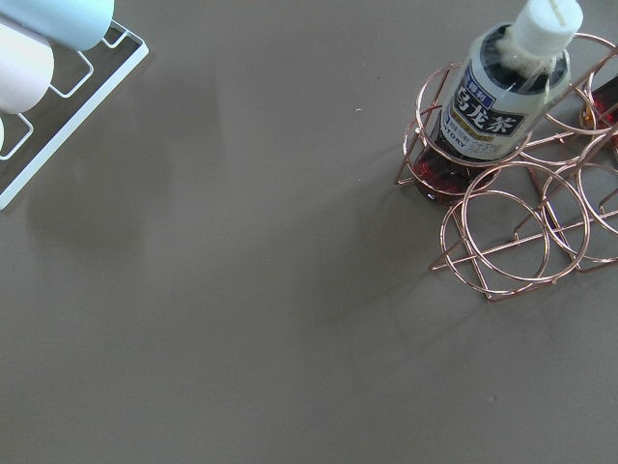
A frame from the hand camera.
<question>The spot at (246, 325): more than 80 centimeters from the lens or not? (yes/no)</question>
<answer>No</answer>
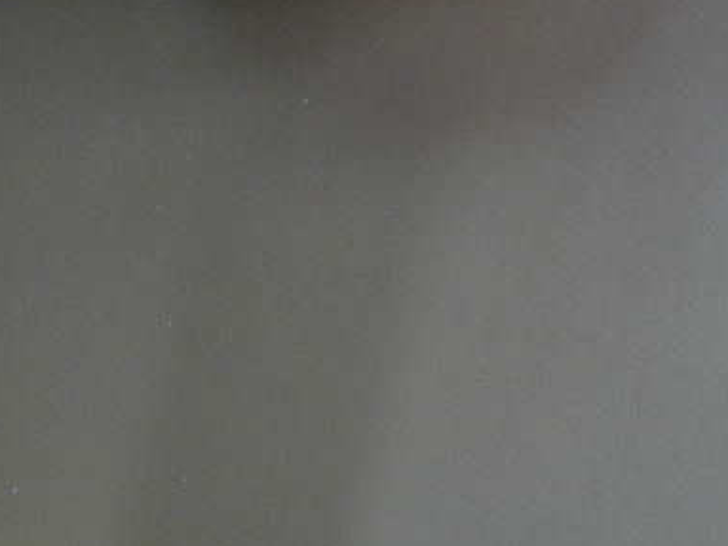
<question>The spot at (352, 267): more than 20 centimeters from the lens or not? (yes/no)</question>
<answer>Yes</answer>
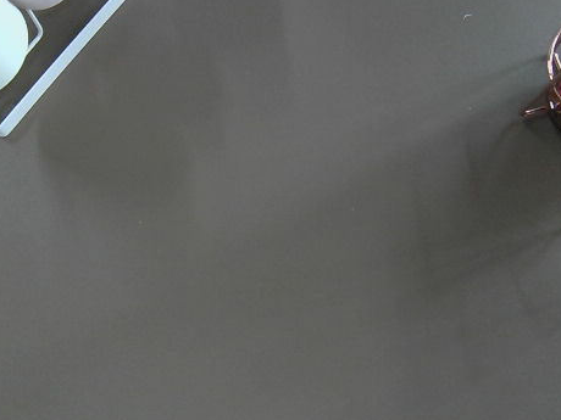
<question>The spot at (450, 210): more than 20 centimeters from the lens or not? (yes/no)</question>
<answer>Yes</answer>
